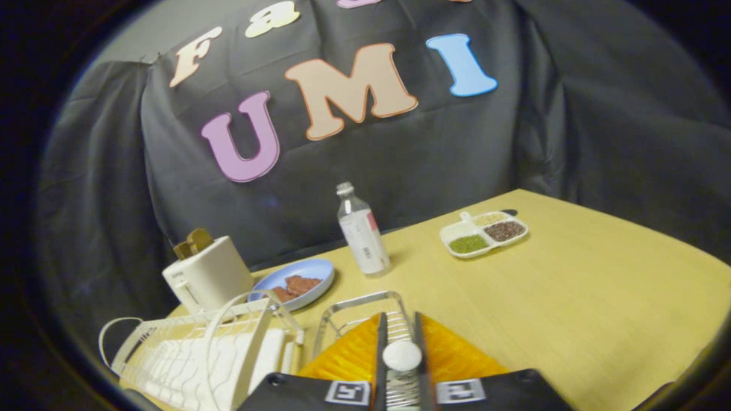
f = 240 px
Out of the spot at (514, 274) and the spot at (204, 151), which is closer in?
spot at (514, 274)
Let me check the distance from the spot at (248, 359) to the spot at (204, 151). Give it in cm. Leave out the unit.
81.7
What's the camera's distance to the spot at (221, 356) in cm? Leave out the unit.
27.4
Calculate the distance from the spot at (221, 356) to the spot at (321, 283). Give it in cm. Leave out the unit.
25.2
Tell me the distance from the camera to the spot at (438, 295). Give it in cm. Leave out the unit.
30.6
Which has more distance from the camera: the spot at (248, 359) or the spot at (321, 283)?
spot at (321, 283)
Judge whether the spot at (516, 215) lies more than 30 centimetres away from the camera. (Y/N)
Y
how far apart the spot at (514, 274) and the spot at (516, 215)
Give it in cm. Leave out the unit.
23.7
